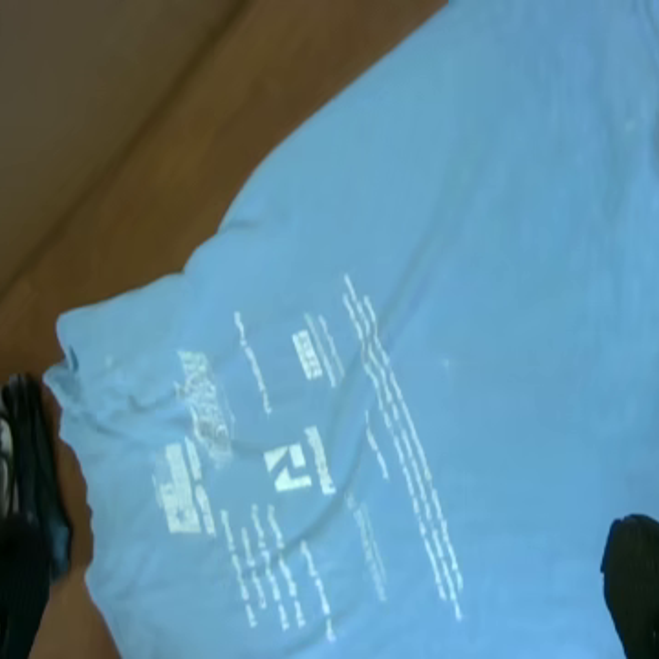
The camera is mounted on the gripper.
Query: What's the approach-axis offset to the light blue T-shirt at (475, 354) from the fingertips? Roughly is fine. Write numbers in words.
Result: Twenty-nine centimetres
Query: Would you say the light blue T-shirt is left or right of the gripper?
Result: Right
